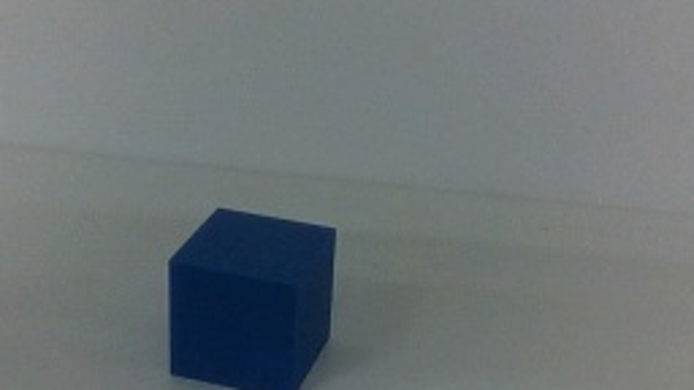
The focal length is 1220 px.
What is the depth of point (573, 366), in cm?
49.2
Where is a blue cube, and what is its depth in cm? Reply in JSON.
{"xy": [248, 301], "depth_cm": 44.7}
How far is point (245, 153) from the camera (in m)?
0.651
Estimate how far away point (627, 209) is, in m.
0.631
